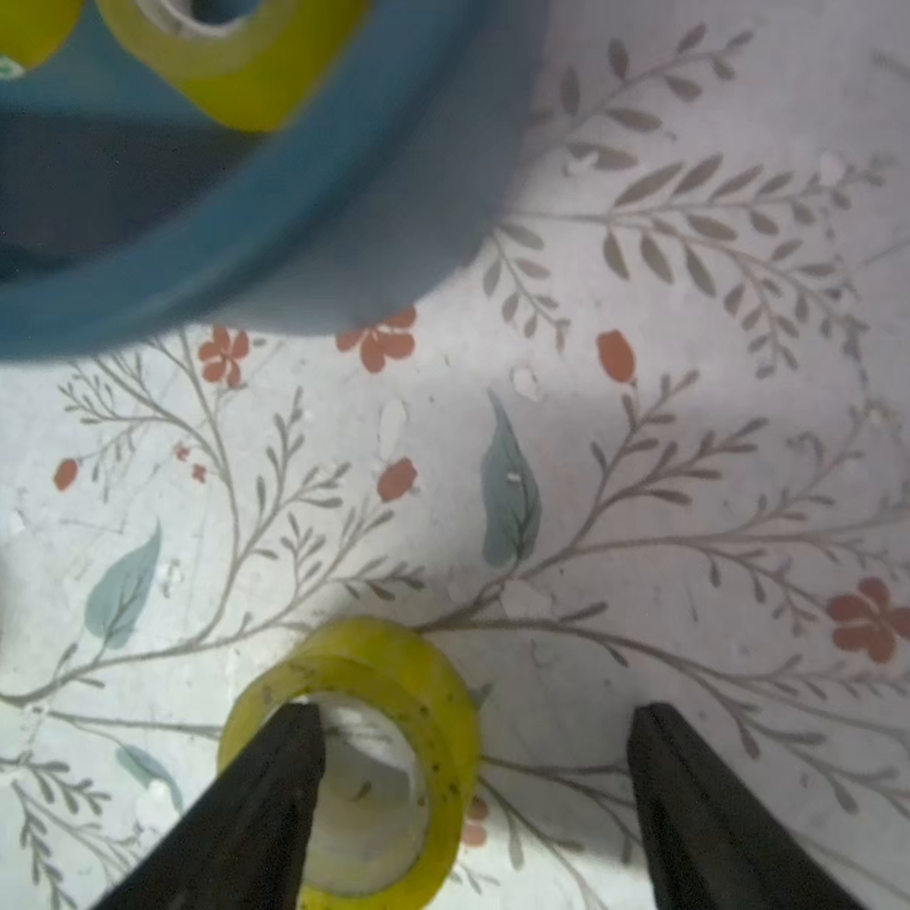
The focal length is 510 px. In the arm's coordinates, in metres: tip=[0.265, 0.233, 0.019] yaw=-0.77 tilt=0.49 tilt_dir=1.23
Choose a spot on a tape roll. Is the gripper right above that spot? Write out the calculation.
Tape roll: at (382, 654)
Spot straight below the gripper: (477, 734)
Offset right in the image ~ -0.019 m
Offset up in the image ~ 0.014 m
Image right, in the arm's axes = (cos(yaw), sin(yaw)) = (cos(-0.77), sin(-0.77)) = (0.718, -0.696)
Image up, in the arm's axes = (-sin(yaw), cos(yaw)) = (0.696, 0.718)
Move = offset right * image right + offset up * image up = -0.019 * (0.718, -0.696) + 0.014 * (0.696, 0.718) = (-0.004, 0.023) m
Goal = tip + move = (0.265, 0.233) + (-0.004, 0.023) = (0.261, 0.256) m
Distance to move = sqrt((-0.004)**2 + 0.023**2) = 0.023 m
Lined up (within 0.02 m)? 0.023 >= 0.02, so no
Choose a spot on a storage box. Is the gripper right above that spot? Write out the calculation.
Storage box: at (224, 258)
Spot straight below the gripper: (477, 734)
Offset right in the image ~ -0.007 m
Offset up in the image ~ 0.065 m
Image right, in the arm's axes = (cos(yaw), sin(yaw)) = (cos(-0.77), sin(-0.77)) = (0.718, -0.696)
Image up, in the arm's axes = (-sin(yaw), cos(yaw)) = (0.696, 0.718)
Move = offset right * image right + offset up * image up = -0.007 * (0.718, -0.696) + 0.065 * (0.696, 0.718) = (0.040, 0.052) m
Goal = tip + move = (0.265, 0.233) + (0.040, 0.052) = (0.305, 0.285) m
Distance to move = sqrt(0.040**2 + 0.052**2) = 0.066 m
Lined up (within 0.02 m)? 0.066 >= 0.02, so no
